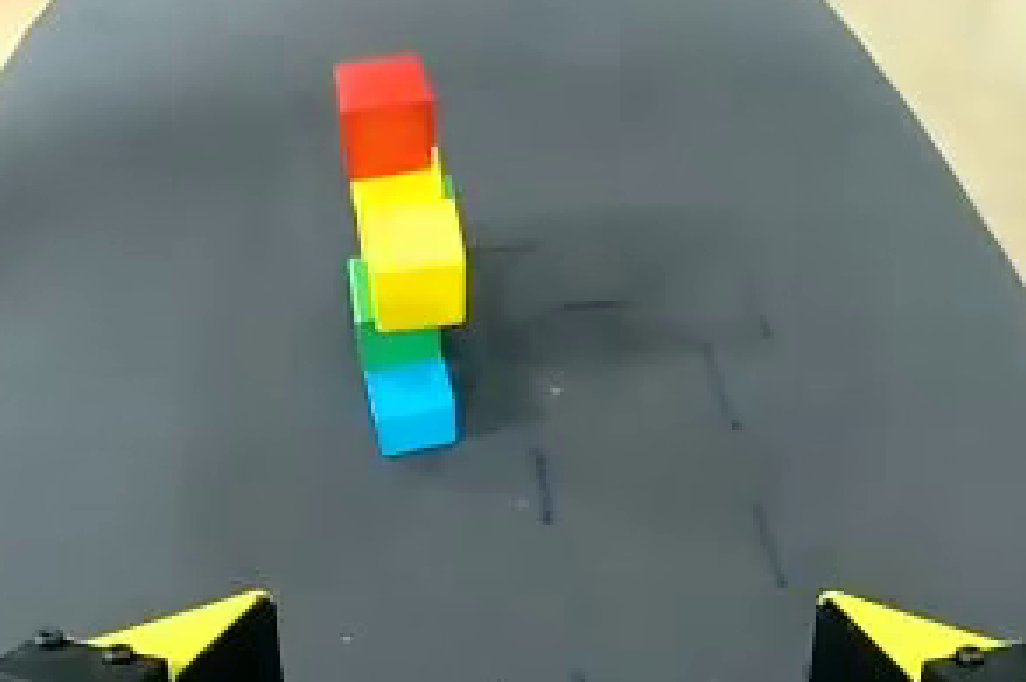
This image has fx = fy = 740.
Input: Robot gripper fingers open to 1cm: is the yellow cube at (x=414, y=239) narrow enough to fit between them?
A) No
B) Yes
Output: A
Input: With the red cube at (x=383, y=92) as the fixed target, is the yellow cube at (x=414, y=239) moved down or up in the image?
A) down
B) up
Output: B
